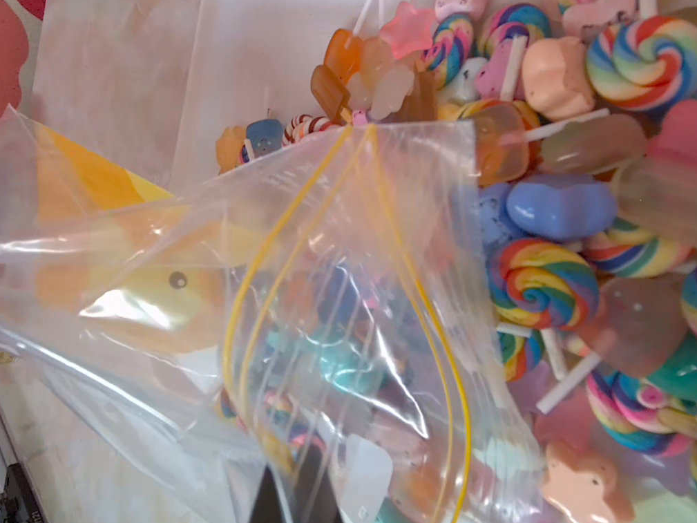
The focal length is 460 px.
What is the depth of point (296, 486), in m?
0.08
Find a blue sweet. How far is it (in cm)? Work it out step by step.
Location: (564, 208)
Edge pixels: (560, 241), (562, 175)
Apparent size = sqrt((562 - 560)^2 + (241 - 175)^2) = 66 px
Physical size ≈ 1.6 cm
Distance = focal length * physical size / apparent size = 460 * 1.6 / 66 = 11.2 cm
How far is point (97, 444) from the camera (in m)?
0.38
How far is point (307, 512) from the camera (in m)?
0.07
